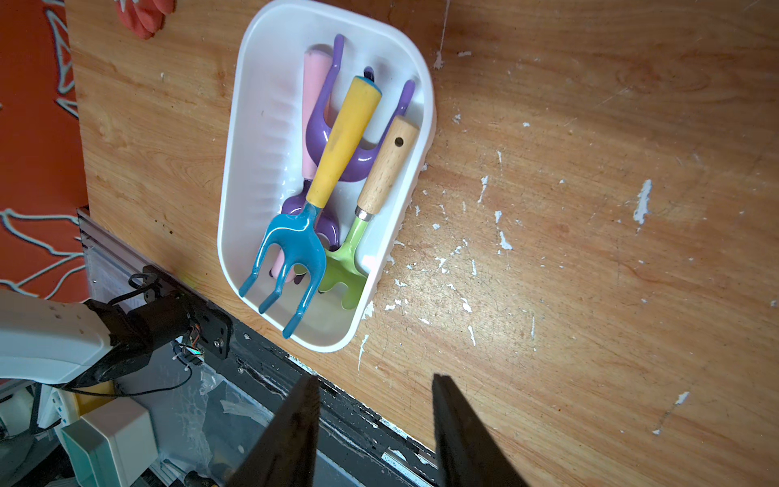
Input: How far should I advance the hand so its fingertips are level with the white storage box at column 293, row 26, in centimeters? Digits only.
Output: 19.1
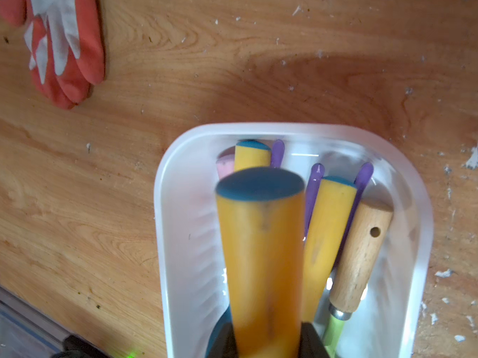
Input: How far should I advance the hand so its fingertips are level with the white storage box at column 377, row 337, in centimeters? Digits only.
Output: 6.6
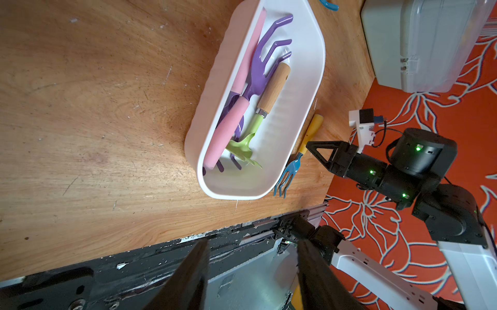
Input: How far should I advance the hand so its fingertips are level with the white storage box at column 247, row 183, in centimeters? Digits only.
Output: 15.9
